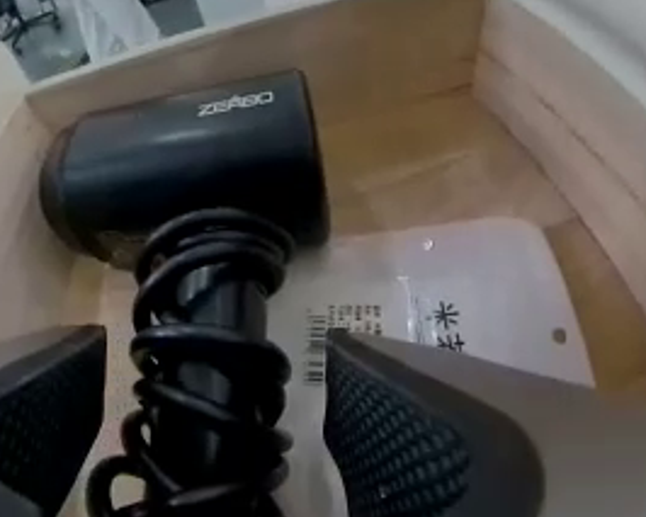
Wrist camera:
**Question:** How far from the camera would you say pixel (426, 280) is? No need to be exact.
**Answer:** 0.15m

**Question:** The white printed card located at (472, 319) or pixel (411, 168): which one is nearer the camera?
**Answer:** the white printed card located at (472, 319)

